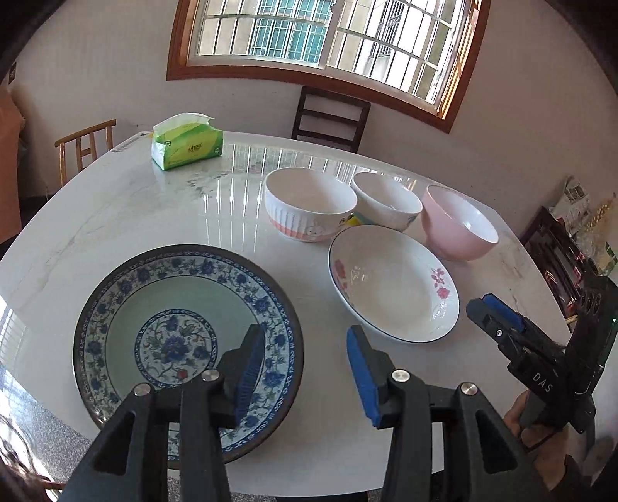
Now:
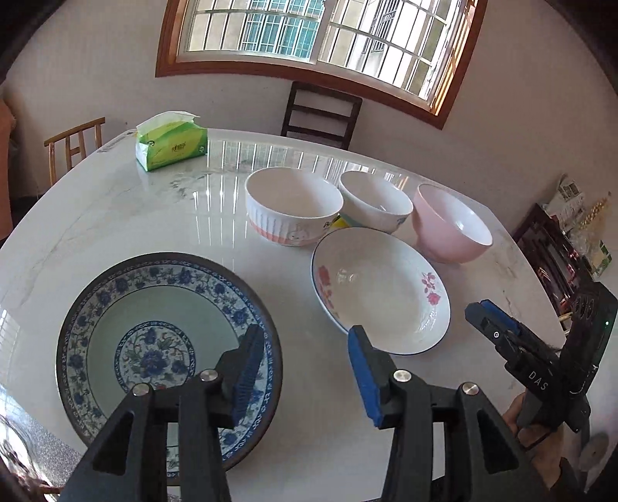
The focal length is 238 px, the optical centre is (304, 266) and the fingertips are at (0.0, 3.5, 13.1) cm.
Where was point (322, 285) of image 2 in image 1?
[338, 278]
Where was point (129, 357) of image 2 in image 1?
[150, 344]
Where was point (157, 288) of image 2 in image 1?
[179, 278]
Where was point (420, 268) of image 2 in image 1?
[430, 265]
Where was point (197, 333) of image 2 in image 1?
[219, 321]
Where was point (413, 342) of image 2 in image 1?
[424, 333]
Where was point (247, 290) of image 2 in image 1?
[268, 280]
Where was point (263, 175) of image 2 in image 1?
[280, 175]
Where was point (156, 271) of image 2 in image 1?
[178, 262]
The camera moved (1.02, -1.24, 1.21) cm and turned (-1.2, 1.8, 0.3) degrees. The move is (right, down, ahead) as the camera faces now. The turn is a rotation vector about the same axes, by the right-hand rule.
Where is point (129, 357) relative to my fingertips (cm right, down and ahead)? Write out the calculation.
Same point in image 1: (150, 344)
Lens distortion: too large to triangulate
Depth ~ 14.2 cm
Right of the camera ~ -14.1 cm
Down from the camera ~ 7.3 cm
From the fingertips = (right, down, depth) - fingertips = (-14.1, 7.3, 14.2) - (0.0, 3.5, 13.1) = (-14.1, 3.8, 1.1) cm
Between the fingers? no
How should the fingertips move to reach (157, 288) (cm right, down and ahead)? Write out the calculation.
Same point in image 1: (179, 278)
Lens distortion: too large to triangulate
Depth ~ 18.8 cm
Right of the camera ~ -13.6 cm
Down from the camera ~ 2.0 cm
From the fingertips = (right, down, depth) - fingertips = (-13.6, 2.0, 18.8) - (0.0, 3.5, 13.1) = (-13.6, -1.5, 5.7) cm
Between the fingers? no
